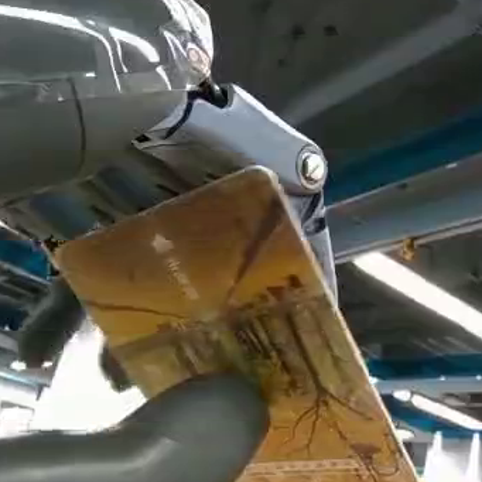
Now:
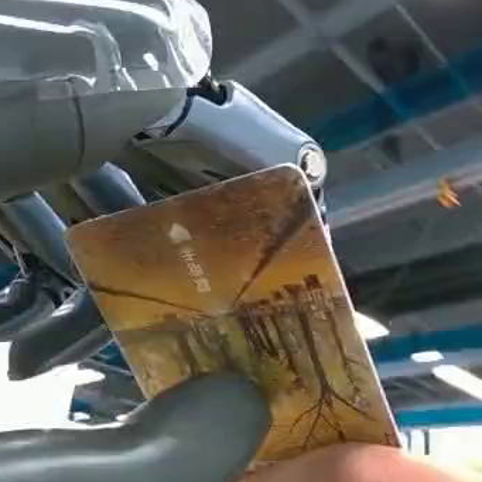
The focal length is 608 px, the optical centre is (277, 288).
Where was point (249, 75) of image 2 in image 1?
[396, 63]
